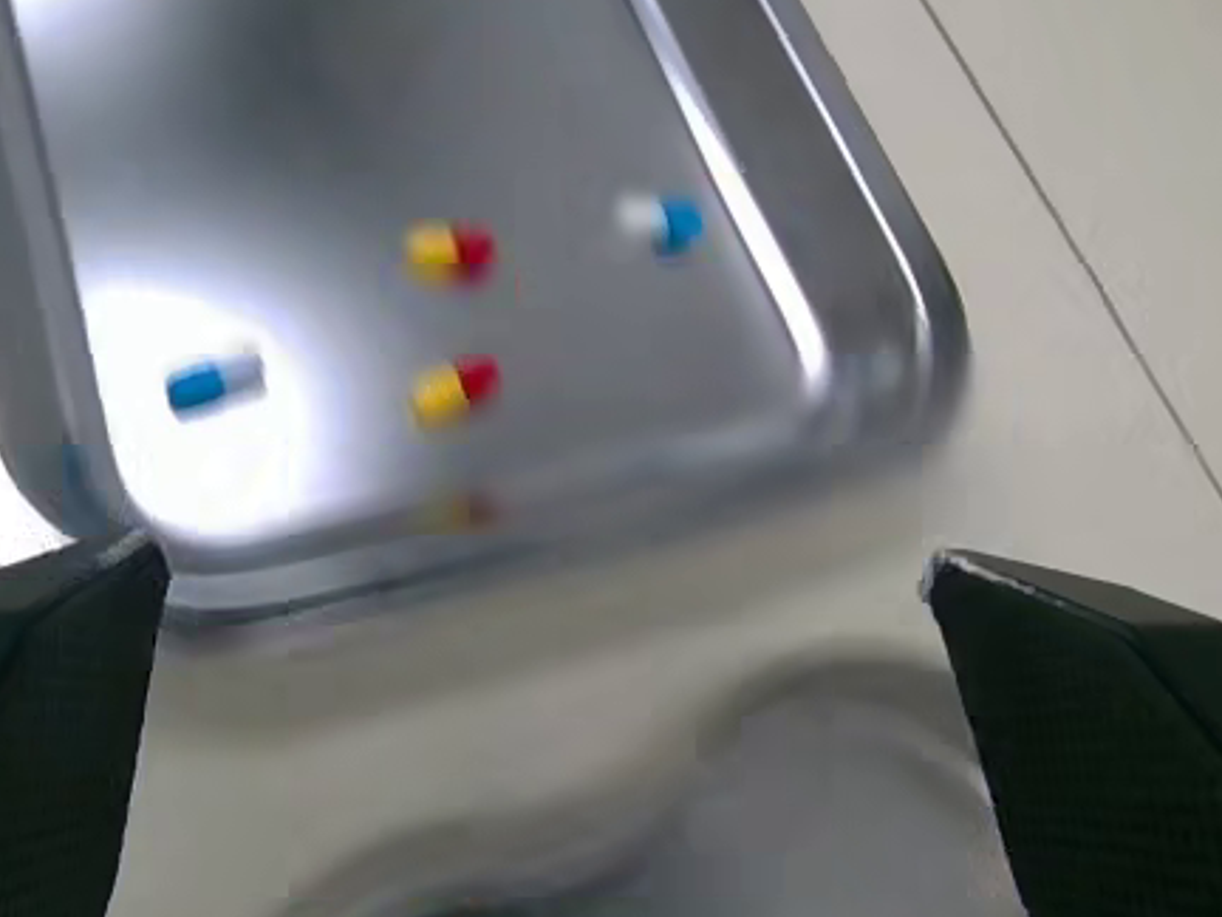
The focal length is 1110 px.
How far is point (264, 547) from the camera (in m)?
0.20
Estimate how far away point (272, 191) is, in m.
0.24
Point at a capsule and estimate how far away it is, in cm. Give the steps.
Location: (207, 383)
Opposite edges: (167, 397), (261, 366)
Size in the image = √((261 − 167)² + (397 − 366)²) = 99 px
Actual size ≈ 1.9 cm
Distance from the camera = focal length × actual size / size in the image = 1110 × 1.9 / 99 = 21.3 cm
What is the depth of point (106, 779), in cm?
8.5
